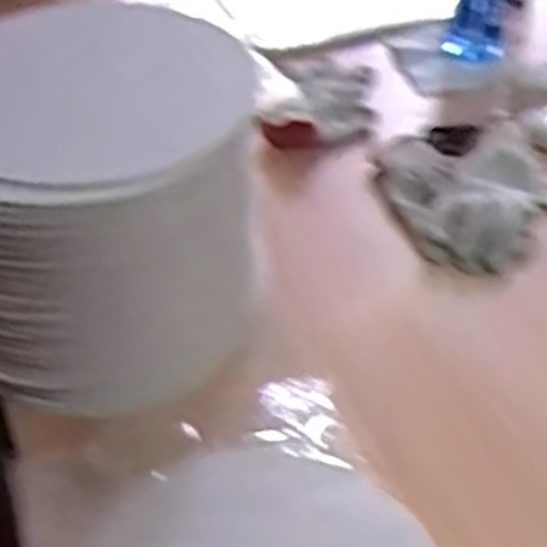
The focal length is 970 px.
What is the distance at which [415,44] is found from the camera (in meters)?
1.187

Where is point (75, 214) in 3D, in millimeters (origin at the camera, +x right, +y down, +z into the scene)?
(-128, -38, 633)

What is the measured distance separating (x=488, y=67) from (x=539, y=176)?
9.75 inches

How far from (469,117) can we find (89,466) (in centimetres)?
60.9

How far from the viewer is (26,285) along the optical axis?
67.8 cm

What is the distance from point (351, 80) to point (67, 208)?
0.561m

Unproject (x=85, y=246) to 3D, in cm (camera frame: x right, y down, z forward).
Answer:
(-12.6, -1.8, 65.3)

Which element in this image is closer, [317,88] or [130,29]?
[130,29]

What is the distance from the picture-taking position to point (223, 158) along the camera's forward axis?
63.8 cm

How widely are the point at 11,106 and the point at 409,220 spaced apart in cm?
36.6

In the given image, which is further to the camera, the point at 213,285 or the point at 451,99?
the point at 451,99

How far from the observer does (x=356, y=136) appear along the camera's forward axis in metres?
1.034

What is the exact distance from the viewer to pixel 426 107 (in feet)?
3.606

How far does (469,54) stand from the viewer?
116.8 centimetres

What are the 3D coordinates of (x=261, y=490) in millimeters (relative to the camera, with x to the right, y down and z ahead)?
(-8, 148, 652)

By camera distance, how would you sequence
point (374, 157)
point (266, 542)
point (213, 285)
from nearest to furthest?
point (266, 542), point (213, 285), point (374, 157)

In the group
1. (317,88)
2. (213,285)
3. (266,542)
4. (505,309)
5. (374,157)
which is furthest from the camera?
(317,88)

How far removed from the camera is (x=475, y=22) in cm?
112.9

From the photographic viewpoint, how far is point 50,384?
75.0cm

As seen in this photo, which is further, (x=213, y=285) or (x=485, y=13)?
(x=485, y=13)

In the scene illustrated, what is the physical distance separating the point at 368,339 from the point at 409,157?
0.263 meters

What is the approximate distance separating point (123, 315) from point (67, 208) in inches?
4.34

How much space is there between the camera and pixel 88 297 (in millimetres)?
688
